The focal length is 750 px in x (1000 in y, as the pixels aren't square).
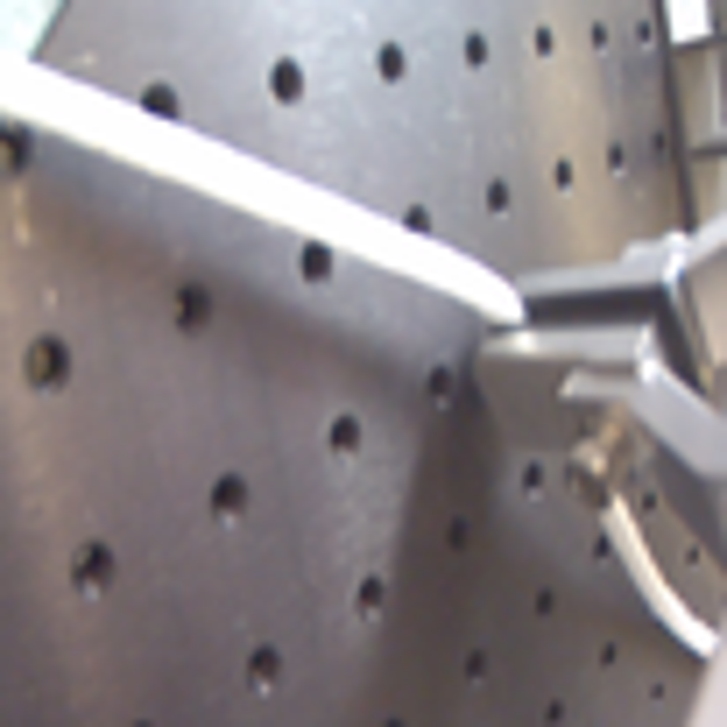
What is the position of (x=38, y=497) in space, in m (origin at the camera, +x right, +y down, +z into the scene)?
(-0.048, 0.015, 0.102)

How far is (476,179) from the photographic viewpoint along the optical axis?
155 mm

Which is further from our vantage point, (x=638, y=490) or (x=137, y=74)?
(x=638, y=490)

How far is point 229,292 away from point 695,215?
155 mm

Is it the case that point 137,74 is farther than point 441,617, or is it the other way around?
point 441,617

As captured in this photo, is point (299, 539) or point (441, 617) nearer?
point (299, 539)

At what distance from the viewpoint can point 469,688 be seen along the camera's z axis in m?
0.16

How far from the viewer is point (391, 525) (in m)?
0.14

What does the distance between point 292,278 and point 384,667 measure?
60 mm

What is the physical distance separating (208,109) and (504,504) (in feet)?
0.30

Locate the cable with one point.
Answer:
(222, 179)

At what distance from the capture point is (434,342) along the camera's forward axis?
5.83 inches

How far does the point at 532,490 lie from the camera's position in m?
0.17

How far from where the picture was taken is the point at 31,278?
3.95 inches

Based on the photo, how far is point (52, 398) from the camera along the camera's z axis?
0.337 ft

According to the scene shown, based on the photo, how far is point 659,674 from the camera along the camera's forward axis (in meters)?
0.21

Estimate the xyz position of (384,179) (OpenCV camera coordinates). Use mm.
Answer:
(4, -26, 140)
